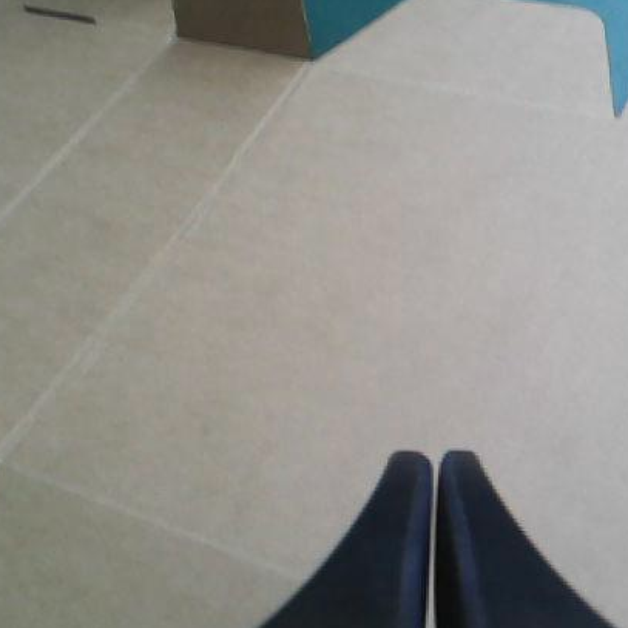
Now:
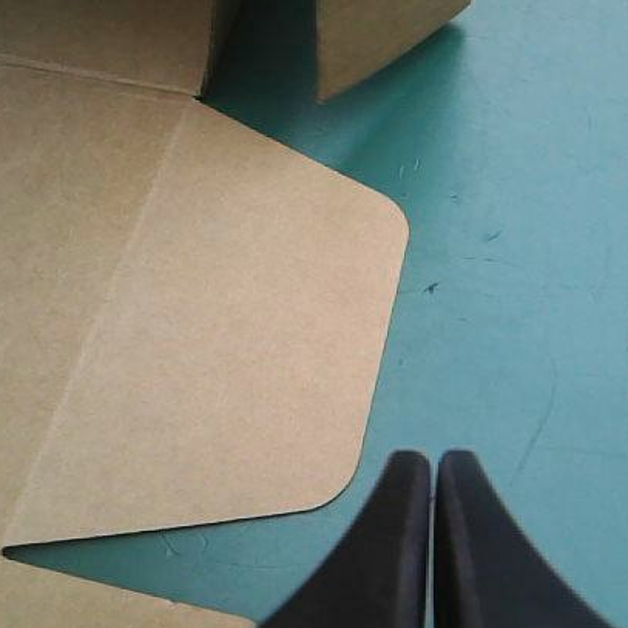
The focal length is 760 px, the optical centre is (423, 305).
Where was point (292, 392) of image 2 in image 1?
hidden
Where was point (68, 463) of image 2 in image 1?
hidden
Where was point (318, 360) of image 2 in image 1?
hidden
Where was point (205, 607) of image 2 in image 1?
out of view
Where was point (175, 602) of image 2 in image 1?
out of view
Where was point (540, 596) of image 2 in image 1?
on the gripper
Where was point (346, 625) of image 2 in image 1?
on the gripper
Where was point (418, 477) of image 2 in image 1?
on the gripper
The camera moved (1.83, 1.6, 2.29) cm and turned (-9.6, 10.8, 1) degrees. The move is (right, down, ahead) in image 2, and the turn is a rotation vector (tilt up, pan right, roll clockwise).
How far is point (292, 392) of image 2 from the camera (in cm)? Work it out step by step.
In image 1: hidden, so can't triangulate
Depth ≈ 25.8 cm
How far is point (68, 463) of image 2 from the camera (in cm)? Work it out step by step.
In image 1: hidden, so can't triangulate
Depth ≈ 24.1 cm
